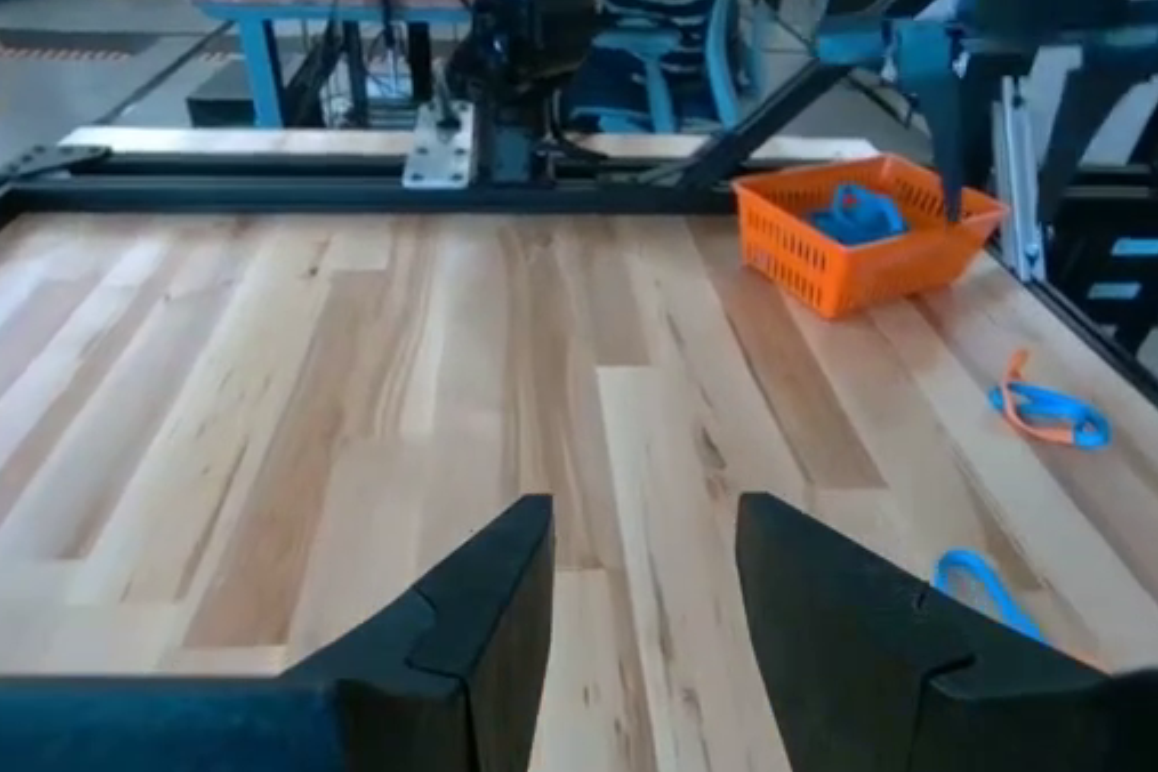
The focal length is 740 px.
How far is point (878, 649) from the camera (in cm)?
6.6
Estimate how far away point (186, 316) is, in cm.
44.5
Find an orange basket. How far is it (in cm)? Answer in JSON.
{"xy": [839, 277], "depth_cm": 44.5}
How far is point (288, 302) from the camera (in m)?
0.462
